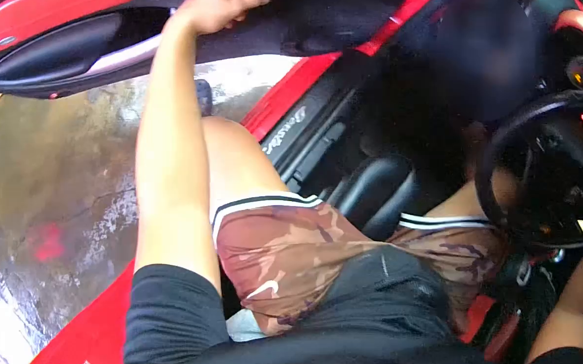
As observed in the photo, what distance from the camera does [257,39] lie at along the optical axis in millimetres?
534

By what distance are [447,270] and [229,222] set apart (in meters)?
0.411

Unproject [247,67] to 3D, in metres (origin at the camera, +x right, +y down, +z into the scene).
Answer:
(-0.239, -0.567, 1.447)

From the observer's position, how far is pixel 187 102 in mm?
337

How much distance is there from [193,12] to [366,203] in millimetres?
521

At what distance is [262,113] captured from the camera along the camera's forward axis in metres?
0.763

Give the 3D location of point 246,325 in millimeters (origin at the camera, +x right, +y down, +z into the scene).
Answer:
(-80, 230, 445)

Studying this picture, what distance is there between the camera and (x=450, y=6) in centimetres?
53.8

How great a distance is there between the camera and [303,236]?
49.5 centimetres

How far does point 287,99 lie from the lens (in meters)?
0.762

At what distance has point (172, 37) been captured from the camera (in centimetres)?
32.2

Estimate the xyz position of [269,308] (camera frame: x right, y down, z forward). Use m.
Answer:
(-0.040, 0.197, 0.447)

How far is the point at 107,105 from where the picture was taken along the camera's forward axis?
919mm

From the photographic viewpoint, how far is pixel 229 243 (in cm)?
47.7
